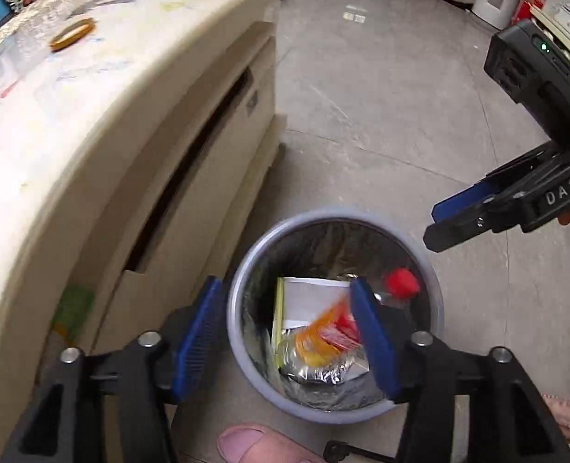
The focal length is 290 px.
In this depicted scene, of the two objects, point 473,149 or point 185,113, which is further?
point 473,149

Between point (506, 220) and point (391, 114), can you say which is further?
point (391, 114)

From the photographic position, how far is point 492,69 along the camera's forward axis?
14.3cm

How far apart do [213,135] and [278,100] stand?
0.505m

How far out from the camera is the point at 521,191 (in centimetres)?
10.3

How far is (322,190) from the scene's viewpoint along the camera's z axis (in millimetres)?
638

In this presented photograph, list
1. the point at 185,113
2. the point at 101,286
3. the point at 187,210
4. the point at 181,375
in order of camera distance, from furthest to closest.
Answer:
the point at 187,210, the point at 185,113, the point at 101,286, the point at 181,375

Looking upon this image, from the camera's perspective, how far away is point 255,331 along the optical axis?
0.325 m

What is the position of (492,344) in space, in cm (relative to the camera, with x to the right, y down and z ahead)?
(45.8, 25.9, 47.3)

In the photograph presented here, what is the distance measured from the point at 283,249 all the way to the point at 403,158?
0.510 metres

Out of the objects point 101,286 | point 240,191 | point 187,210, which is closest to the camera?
point 101,286

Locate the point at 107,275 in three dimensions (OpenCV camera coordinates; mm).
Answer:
(-153, 40, 211)

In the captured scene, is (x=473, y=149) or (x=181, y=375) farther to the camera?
(x=473, y=149)

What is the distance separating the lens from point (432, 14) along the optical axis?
127.9cm

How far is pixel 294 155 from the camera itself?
26.69 inches

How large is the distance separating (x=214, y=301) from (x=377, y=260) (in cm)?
30.0

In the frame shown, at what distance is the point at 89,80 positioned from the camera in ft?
0.482

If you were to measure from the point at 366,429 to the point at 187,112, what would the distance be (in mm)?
577

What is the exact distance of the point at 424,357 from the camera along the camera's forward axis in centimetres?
7.2

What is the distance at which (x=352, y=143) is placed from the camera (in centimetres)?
70.3

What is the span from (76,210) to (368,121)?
0.773 m

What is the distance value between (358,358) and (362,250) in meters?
0.161

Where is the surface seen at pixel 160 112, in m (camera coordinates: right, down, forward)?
(-0.088, -0.083, 0.174)
